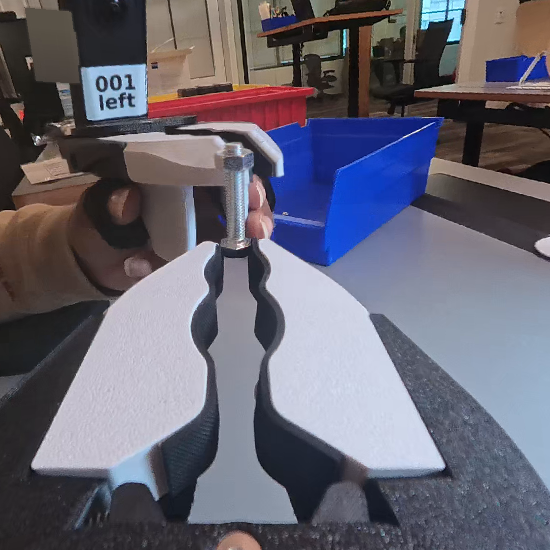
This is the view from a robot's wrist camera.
Measured from the camera, the closer of the spot at column 49, row 402 and the spot at column 253, row 217 is the spot at column 49, row 402.
Comparing the spot at column 543, row 368 and the spot at column 479, row 428, the smaller distance from the camera belongs to the spot at column 479, row 428.
Depth-wise, of the spot at column 49, row 374 and the spot at column 242, row 243, the nearer is the spot at column 49, row 374.
The distance between the lens and the spot at column 430, row 284 is 15.1 inches.
